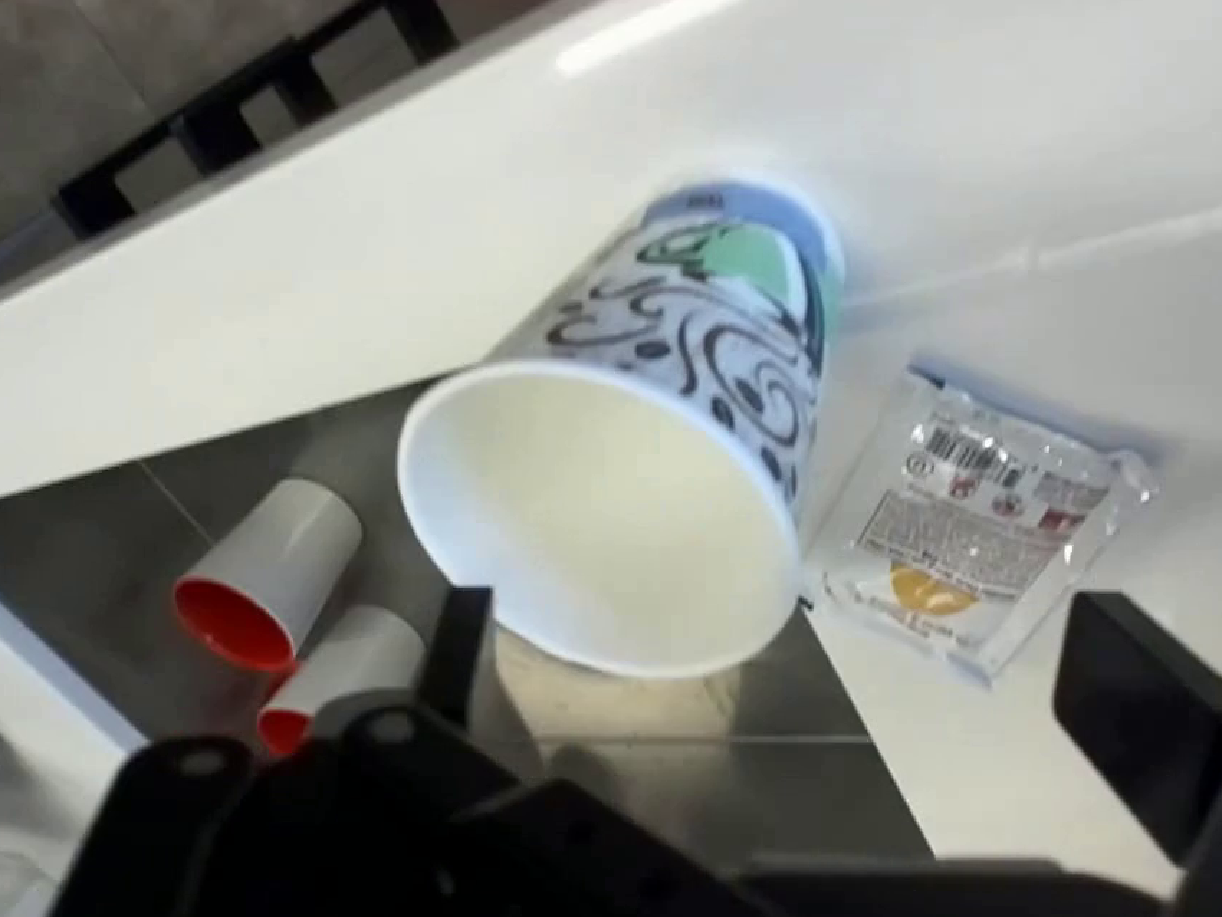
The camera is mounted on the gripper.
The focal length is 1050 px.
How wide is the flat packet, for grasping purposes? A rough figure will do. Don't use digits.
seven centimetres
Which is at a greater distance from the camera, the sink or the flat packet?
the sink
